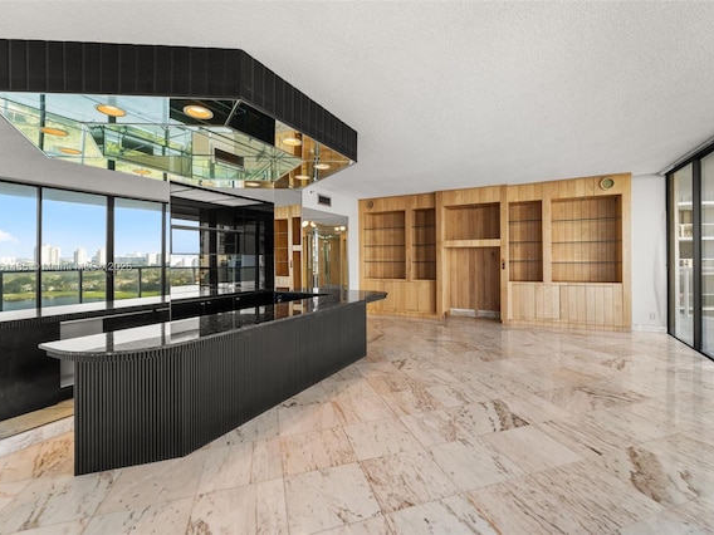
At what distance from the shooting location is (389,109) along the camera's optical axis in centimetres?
346

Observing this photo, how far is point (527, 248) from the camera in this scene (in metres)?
7.25

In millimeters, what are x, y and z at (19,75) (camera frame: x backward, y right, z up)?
(-2389, -2156, 1230)

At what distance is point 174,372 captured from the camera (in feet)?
8.01

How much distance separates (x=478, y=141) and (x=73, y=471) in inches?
190

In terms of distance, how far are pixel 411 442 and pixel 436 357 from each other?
2360 millimetres

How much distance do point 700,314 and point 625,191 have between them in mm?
2371

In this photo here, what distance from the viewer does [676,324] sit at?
18.5 ft

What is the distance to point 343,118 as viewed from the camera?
365 centimetres

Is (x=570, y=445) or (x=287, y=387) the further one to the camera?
(x=287, y=387)

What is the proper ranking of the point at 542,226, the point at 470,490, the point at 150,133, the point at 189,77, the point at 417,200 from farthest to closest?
the point at 417,200, the point at 542,226, the point at 150,133, the point at 189,77, the point at 470,490

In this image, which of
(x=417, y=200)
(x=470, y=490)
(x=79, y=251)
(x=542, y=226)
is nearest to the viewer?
(x=470, y=490)

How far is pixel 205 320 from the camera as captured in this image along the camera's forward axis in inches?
115

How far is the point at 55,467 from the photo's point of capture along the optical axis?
238 cm

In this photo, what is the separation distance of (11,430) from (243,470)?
7.18 feet

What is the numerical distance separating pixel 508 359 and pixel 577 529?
311 centimetres

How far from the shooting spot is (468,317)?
26.2ft

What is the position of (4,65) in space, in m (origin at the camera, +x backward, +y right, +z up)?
(-2.39, -2.25, 1.29)

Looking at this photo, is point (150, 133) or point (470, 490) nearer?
point (470, 490)

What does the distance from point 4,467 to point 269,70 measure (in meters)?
3.22

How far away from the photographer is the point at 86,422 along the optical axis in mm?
2264

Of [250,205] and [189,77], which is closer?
[189,77]

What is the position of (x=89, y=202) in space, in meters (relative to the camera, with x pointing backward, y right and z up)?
(-5.47, -3.94, 0.96)
